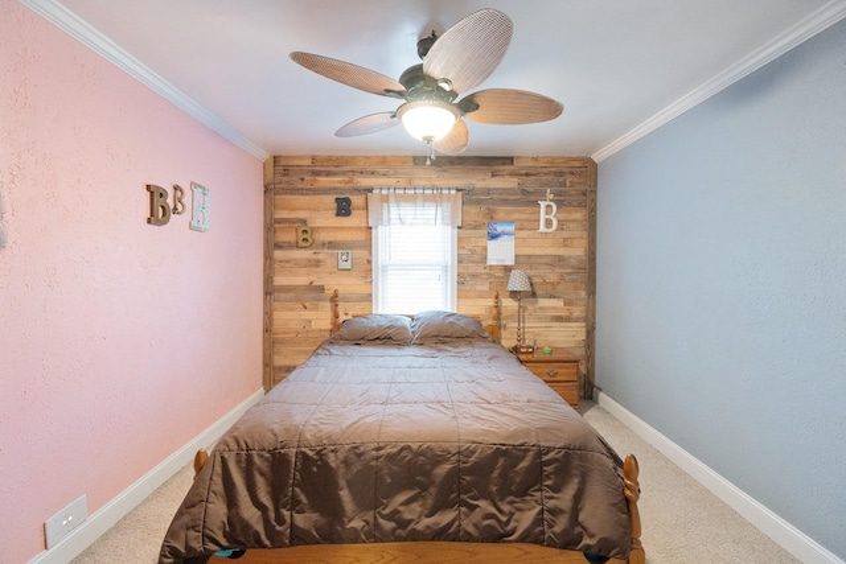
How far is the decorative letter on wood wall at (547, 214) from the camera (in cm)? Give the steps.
Endpoints: (548, 200), (548, 232)
Actual span ≈ 31.9 cm
Apparent span = 232 - 200 = 32 px
Focal length ≈ 390 px
Distance = focal length * actual span / apparent span = 390 * 31.9 / 32 = 388.8 cm
